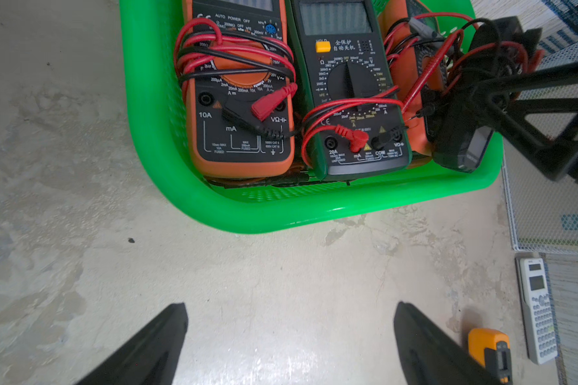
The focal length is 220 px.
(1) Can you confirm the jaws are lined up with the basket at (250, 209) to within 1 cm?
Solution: no
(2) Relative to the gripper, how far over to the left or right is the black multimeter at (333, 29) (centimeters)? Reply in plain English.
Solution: Roughly 3.4 cm right.
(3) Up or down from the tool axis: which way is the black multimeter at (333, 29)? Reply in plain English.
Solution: Move up.
